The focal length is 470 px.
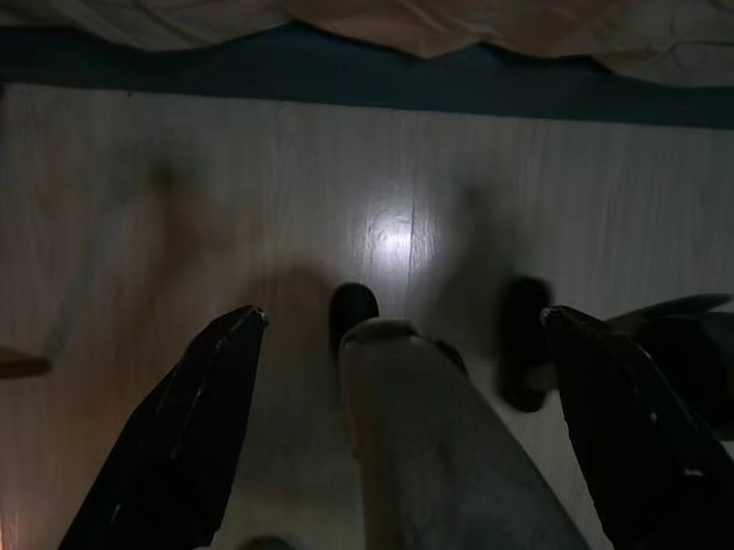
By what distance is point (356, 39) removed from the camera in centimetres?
44.5

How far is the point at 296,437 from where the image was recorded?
2.135 feet

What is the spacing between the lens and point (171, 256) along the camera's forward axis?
62.0 cm

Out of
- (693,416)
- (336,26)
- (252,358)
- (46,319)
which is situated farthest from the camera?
(46,319)

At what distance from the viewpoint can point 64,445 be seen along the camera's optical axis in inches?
23.75

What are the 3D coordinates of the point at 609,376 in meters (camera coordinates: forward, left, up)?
(0.082, -0.042, -0.018)

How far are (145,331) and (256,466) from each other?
237 millimetres

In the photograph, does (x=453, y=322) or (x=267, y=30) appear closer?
(x=267, y=30)

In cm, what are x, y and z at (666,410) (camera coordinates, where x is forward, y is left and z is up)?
(7.2, -4.6, -2.1)

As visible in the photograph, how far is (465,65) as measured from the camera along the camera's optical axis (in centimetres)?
48.9

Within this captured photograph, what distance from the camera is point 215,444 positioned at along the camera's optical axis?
78 mm

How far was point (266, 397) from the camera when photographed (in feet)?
2.11

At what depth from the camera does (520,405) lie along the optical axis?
26.69 inches

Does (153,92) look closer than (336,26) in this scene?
No

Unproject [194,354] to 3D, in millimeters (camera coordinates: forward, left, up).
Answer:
(85, 32, -15)

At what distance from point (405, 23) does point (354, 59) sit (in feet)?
0.28

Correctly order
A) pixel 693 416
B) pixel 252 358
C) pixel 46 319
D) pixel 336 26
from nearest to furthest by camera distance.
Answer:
pixel 693 416 → pixel 252 358 → pixel 336 26 → pixel 46 319

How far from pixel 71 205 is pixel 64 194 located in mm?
16

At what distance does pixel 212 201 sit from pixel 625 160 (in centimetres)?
58.1

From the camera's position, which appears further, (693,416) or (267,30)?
(267,30)

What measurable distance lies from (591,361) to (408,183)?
569 millimetres

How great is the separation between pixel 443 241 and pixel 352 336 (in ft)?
1.20

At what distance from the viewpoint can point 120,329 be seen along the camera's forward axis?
616 mm
